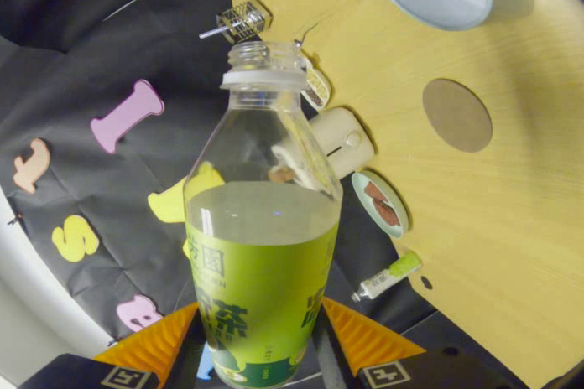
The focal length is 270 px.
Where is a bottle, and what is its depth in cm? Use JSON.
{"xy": [265, 208], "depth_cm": 8.4}
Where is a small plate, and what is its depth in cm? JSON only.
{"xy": [392, 225], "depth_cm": 61.0}
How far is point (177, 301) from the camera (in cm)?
92.5
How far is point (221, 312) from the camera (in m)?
0.10
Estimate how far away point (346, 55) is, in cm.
39.6
